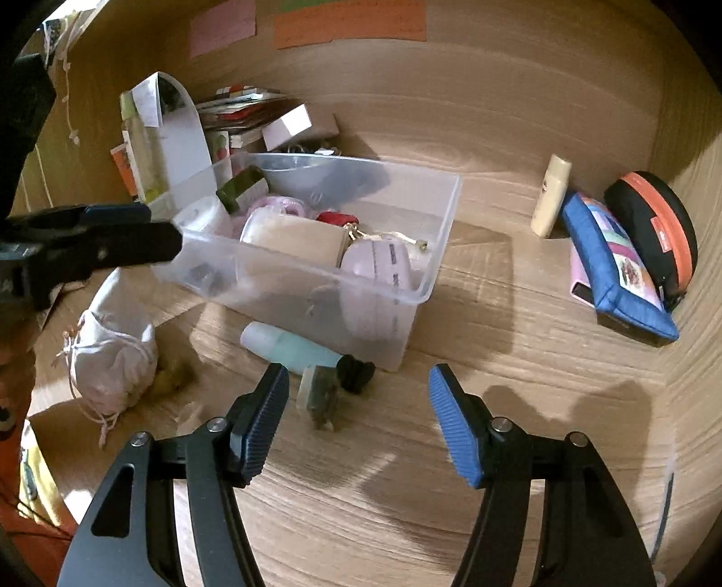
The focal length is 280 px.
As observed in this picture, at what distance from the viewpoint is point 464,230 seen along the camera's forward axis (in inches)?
11.38

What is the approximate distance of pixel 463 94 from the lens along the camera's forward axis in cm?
25.2

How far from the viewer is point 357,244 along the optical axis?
0.543ft

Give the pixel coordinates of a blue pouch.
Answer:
(620, 276)

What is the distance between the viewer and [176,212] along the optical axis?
22.6 centimetres

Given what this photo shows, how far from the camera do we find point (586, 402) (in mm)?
141

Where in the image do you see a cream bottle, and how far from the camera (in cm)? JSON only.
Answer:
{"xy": [550, 196], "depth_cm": 24.8}

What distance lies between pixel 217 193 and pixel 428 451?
0.985 ft

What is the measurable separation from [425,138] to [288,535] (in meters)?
0.398

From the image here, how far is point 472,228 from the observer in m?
0.292

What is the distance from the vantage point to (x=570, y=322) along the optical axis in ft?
0.636

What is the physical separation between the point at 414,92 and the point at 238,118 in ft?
0.690

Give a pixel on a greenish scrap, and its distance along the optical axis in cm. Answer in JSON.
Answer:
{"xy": [323, 396], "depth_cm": 13.4}

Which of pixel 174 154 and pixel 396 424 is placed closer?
pixel 396 424

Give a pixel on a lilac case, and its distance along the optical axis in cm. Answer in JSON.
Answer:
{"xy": [378, 262], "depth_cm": 14.8}

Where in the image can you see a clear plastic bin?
[434,253]

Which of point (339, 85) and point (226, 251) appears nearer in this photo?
point (226, 251)

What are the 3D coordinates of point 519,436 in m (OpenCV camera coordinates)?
(0.046, 0.041, 0.064)

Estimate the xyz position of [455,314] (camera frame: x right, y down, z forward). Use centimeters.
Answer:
(7.2, 1.6, 20.4)

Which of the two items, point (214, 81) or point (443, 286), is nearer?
point (443, 286)

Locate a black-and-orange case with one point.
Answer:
[656,226]

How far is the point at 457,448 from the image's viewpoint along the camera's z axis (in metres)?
0.075

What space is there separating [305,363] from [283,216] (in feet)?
0.321
